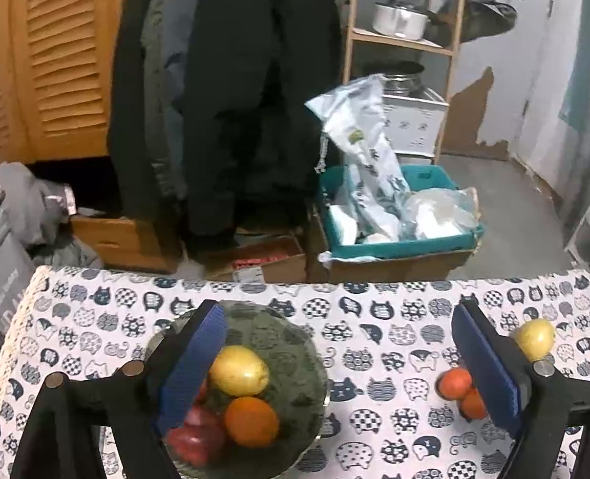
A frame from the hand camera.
What's the as-the-crow-flies distance from the plate @ (304, 388) to the yellow fruit @ (238, 371)? Measure in cm.
8.9 centimetres.
Which of the spot at (398, 278) and the plate @ (304, 388) is at the greater distance from the camera?
The spot at (398, 278).
What is the true 3D distance from the spot at (264, 306) to the spot at (529, 246)? Measure in cm.
125.0 centimetres.
What's the distance to the yellow fruit @ (238, 371) from the camera position? Measure in cm.
33.9 centimetres.
Depth check: which is nearer the camera, the spot at (351, 261) or the spot at (496, 259)?
The spot at (351, 261).
